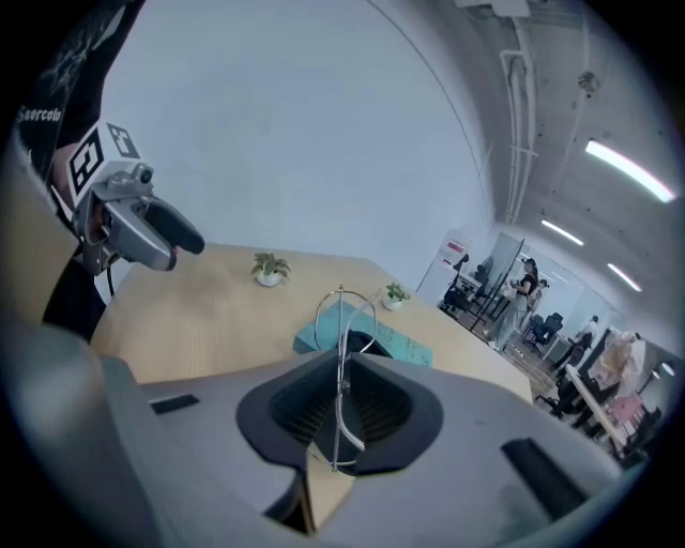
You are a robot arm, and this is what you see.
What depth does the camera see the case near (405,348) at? 30.9 centimeters
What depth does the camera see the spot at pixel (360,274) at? 71.2 centimeters
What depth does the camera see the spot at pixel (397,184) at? 91.1 centimeters
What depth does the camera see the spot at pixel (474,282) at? 246.9 centimeters
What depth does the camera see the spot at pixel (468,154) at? 124.2 centimeters
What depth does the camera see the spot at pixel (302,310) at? 36.2 centimeters
